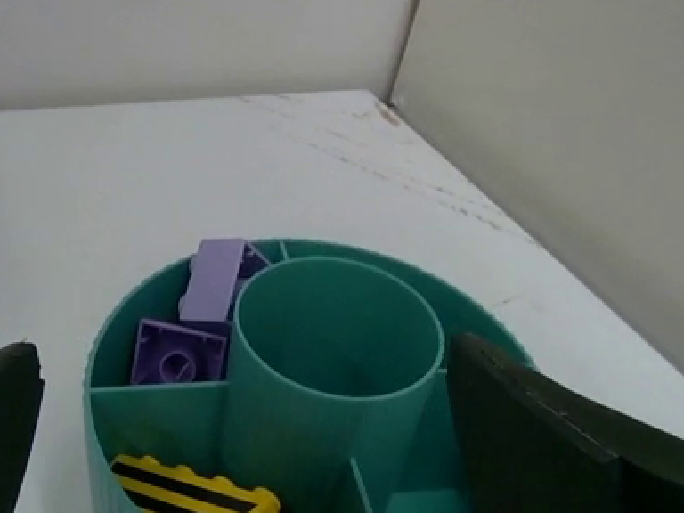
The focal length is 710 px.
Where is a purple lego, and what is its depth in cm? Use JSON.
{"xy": [223, 262], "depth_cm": 24.9}
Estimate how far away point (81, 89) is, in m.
0.560
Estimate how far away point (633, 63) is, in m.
0.430
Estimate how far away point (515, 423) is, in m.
0.109
